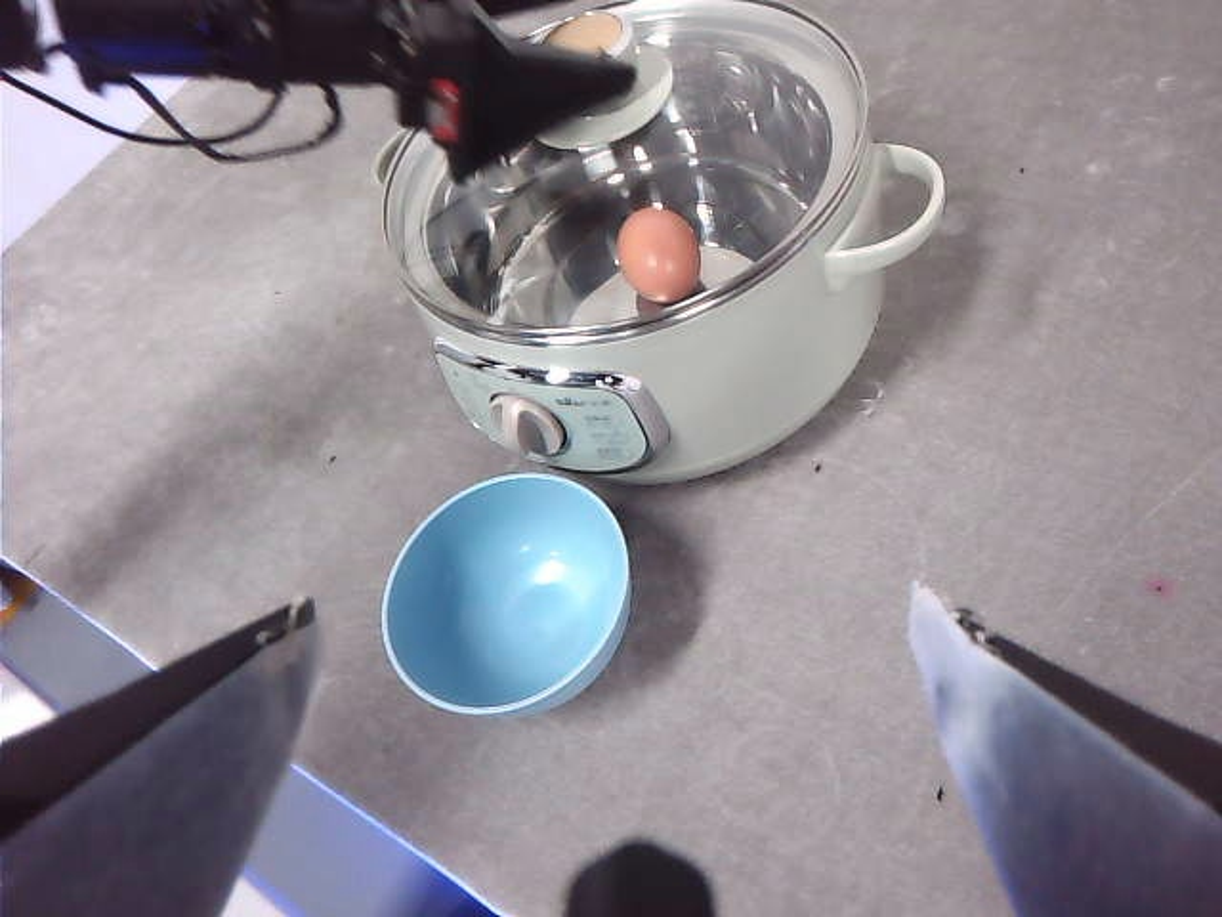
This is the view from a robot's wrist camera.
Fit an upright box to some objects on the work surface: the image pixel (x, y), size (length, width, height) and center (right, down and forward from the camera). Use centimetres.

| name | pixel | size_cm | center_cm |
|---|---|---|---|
| blue bowl | [512, 597] | [12.1, 11.2, 5.3] | [-4.3, 7.0, 42.1] |

